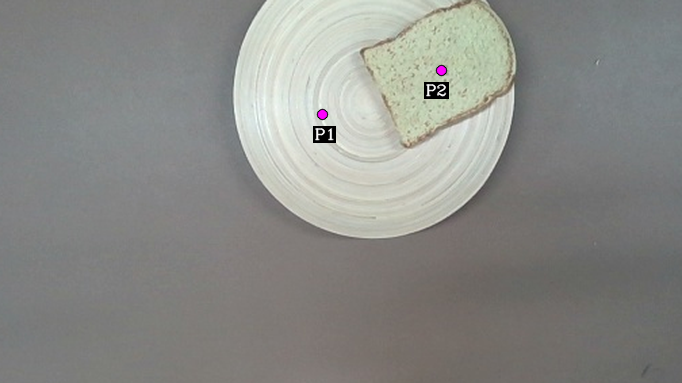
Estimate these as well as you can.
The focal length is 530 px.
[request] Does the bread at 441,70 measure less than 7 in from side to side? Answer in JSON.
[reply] {"result": true}
